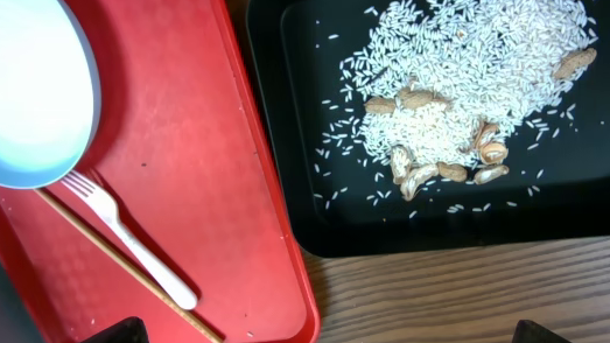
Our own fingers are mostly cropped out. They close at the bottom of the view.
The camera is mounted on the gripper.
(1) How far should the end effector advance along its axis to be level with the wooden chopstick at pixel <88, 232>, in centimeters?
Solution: 22.8
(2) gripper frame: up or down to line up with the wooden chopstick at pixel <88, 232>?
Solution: down
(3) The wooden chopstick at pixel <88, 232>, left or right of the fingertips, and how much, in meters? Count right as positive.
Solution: -0.223
